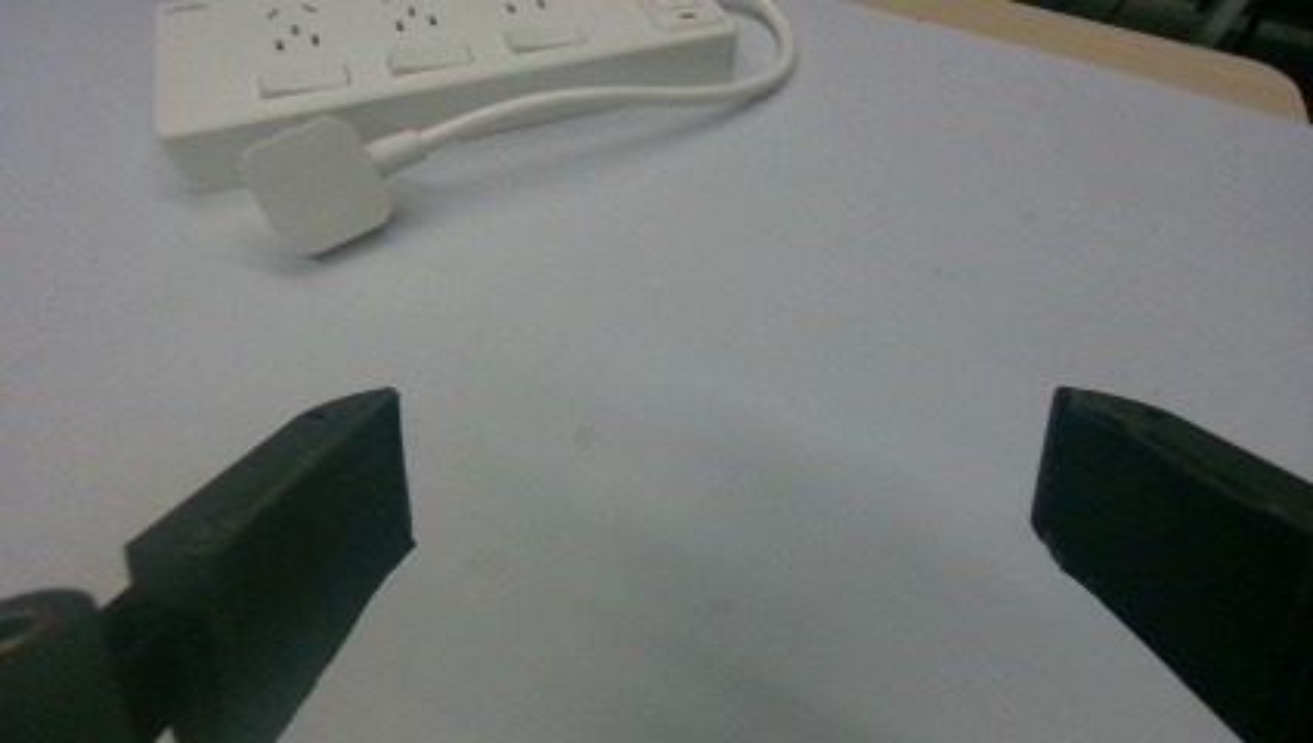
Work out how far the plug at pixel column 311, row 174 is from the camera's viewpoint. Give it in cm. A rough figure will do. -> About 21 cm.
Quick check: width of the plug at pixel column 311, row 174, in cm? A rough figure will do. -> About 4 cm.
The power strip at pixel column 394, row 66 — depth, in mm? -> About 245 mm.
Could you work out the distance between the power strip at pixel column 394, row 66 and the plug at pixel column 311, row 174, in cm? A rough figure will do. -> About 6 cm.
